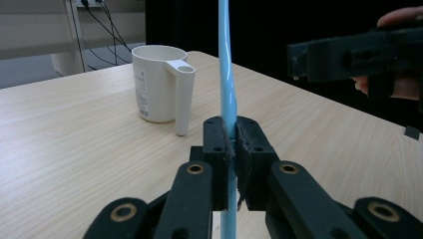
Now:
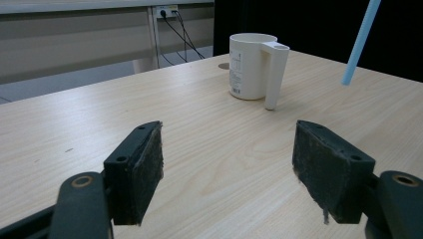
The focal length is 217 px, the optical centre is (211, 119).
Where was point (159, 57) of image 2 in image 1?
[82, 52]
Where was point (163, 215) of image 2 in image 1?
out of view
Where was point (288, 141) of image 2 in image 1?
hidden
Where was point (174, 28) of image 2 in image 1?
[99, 20]
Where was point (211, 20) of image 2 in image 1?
[142, 15]
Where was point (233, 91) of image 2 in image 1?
[141, 112]
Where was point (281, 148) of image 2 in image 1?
hidden
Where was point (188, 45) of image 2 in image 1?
[117, 40]
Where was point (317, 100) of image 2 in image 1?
hidden
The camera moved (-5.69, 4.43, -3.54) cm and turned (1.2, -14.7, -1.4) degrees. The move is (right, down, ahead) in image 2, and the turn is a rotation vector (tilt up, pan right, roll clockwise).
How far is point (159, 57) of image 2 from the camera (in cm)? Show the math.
In image 1: (82, 52)
Lens distortion: small
With the camera's turn undone = (82, 52) rotated by (-1.2, 14.7, 1.4) degrees = (151, 62)
Disparity in x = 151 − 159 = -8 px, too small to triangulate
Depth ≈ 166.1 cm
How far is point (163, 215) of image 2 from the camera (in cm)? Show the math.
In image 1: out of view, so can't triangulate
Depth ≈ 18.9 cm
